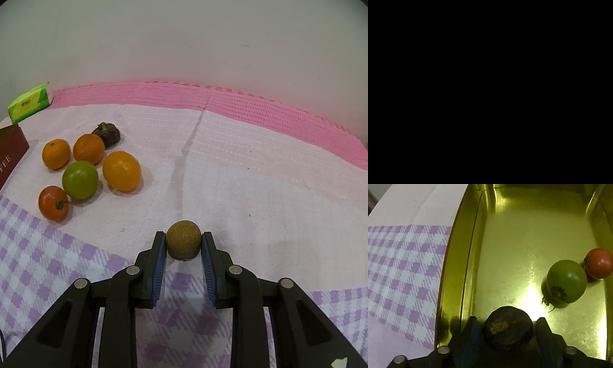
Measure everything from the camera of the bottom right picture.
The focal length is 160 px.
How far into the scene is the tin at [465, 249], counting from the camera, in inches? ~5.6 in
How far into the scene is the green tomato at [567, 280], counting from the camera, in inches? ~4.4 in
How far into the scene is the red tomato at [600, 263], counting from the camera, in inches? ~4.8 in
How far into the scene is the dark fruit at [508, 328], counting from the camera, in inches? ~4.2 in
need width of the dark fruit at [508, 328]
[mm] ~38 mm
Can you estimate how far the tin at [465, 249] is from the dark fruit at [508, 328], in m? ~0.082 m
